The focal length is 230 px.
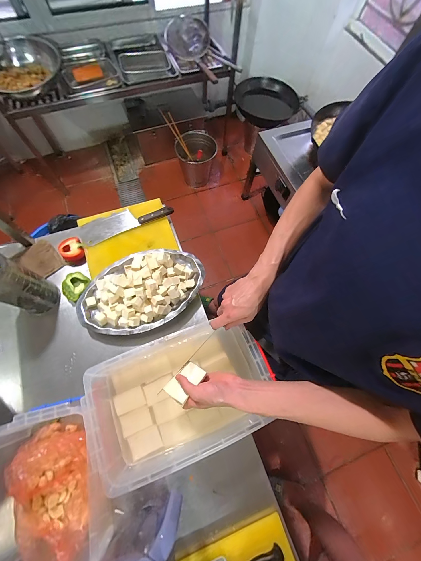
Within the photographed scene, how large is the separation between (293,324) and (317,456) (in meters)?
1.416

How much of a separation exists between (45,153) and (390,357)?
2.322 metres

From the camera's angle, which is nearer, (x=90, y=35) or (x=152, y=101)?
(x=90, y=35)

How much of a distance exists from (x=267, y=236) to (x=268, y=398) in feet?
5.322

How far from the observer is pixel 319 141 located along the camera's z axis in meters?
1.218

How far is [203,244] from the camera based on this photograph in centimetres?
177.3

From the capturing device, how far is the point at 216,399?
0.395 metres

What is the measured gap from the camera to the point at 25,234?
2.383 feet

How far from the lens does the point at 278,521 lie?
0.526 metres

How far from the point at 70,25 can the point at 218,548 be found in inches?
94.60

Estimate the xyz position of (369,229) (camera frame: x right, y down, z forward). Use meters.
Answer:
(0.165, -0.053, 0.235)

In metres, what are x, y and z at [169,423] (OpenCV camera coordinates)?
(-0.101, 0.352, 0.556)

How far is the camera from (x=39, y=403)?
0.599 m

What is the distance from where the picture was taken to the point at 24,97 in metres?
1.170

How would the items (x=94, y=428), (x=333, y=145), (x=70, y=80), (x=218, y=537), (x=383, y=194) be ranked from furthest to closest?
(x=70, y=80)
(x=218, y=537)
(x=94, y=428)
(x=333, y=145)
(x=383, y=194)

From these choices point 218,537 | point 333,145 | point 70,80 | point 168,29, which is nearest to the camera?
point 333,145

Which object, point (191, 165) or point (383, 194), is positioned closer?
point (383, 194)

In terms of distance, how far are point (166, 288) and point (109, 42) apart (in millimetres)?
1868

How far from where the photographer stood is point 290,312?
35.4 cm

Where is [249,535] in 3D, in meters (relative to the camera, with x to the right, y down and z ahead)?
(0.090, 0.584, 0.520)

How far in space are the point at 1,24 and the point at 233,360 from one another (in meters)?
1.917

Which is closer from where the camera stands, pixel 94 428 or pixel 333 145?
pixel 333 145

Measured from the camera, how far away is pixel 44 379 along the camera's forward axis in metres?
0.626
